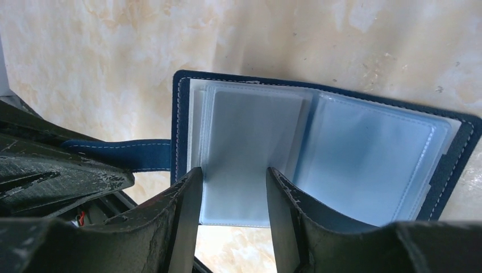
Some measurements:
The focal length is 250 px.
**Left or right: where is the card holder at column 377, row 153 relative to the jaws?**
right

